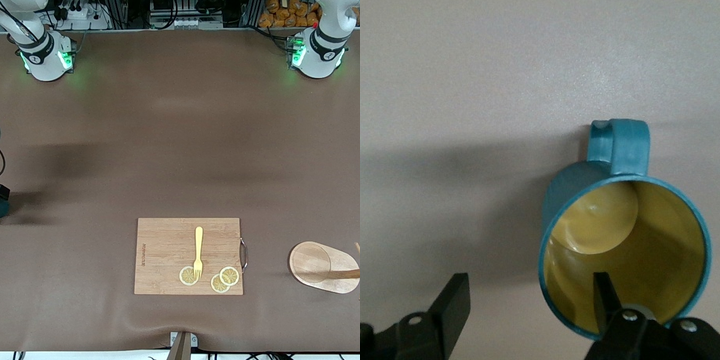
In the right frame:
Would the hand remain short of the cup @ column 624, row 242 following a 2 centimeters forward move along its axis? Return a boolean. True
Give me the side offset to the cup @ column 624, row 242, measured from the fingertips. Right 6.5 centimeters
